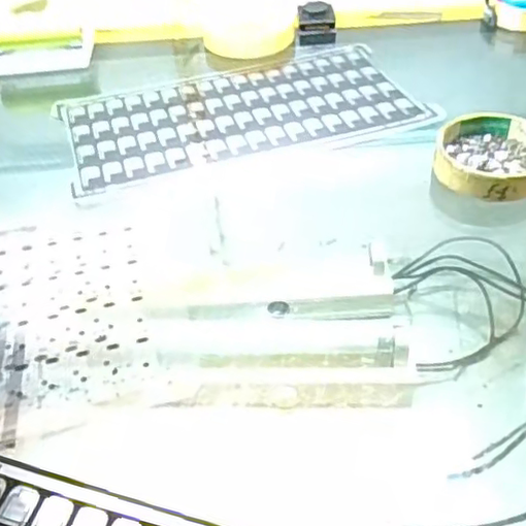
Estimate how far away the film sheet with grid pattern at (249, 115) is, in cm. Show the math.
Edges: (71, 190), (443, 115)
Real size ≈ 33.1 cm
Apparent size = √((443 − 71)² + (190 − 115)²) = 379 px
Focal length ≈ 630 px
Depth = focal length × real size ÷ apparent size = 630 × 33.1 ÷ 379 = 55.0 cm
